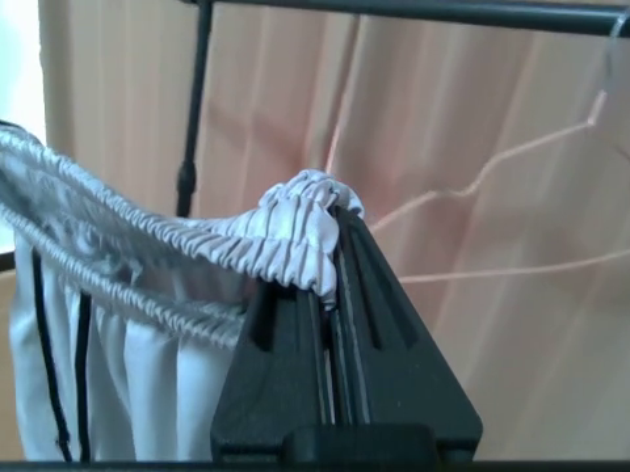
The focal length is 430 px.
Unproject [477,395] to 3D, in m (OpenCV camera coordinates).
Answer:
(0.293, 0.290, 0.790)

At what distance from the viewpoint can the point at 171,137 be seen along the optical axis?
0.93m

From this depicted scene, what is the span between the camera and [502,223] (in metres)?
0.68

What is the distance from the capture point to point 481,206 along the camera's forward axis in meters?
0.69

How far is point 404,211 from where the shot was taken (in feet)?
2.39

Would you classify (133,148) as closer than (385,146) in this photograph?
No

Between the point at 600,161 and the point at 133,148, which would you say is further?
the point at 133,148

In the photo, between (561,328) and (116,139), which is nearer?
(561,328)

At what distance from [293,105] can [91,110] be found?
1.929ft

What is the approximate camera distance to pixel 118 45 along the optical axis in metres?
0.93

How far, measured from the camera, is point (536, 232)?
26.19 inches

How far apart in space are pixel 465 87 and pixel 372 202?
0.808ft

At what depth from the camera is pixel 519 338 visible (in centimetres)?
72.4

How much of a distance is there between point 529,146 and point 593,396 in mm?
410

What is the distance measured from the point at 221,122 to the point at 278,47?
19.3cm

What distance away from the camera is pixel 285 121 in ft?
2.65

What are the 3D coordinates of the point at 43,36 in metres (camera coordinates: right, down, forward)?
(-0.707, -0.524, 1.046)

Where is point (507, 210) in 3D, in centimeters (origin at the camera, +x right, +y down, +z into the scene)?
(29.6, -4.0, 67.5)

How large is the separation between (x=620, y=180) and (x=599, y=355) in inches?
10.66

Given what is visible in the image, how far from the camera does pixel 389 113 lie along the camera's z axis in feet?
2.35

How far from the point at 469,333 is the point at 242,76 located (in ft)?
2.06
